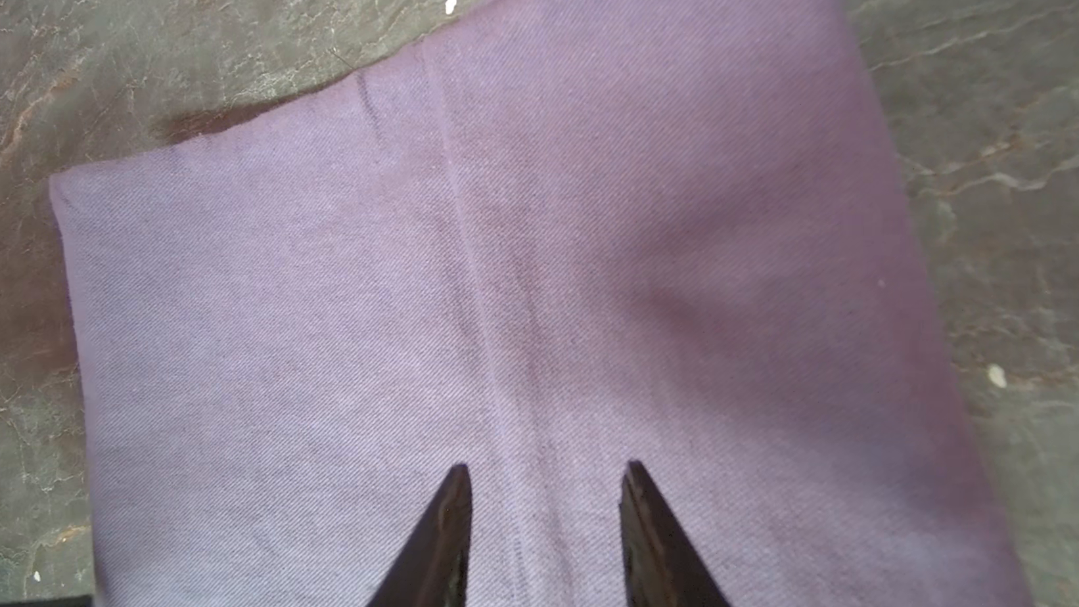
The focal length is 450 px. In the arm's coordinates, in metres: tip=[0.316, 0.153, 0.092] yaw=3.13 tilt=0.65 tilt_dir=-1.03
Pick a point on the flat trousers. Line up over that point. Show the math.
Flat trousers: at (531, 267)
Spot straight below the gripper: (613, 397)
Gap right in the image ≈ -0.020 m
Gap up in the image ≈ 0.046 m
Image right, in the arm's axes = (cos(yaw), sin(yaw)) = (cos(3.13), sin(3.13)) = (-1.000, 0.012)
Image up, in the arm's axes = (-sin(yaw), cos(yaw)) = (-0.012, -1.000)
Move = gap right × image right + gap up × image up = -0.020 × (-1.000, 0.012) + 0.046 × (-0.012, -1.000) = (0.019, -0.046) m
New position = tip + move = (0.316, 0.153) + (0.019, -0.046) = (0.335, 0.107) m
Length of the move = √(0.019² + (-0.046)²) = 0.050 m
Already lined up (within 0.02 m)? 0.050 ≥ 0.02, so no
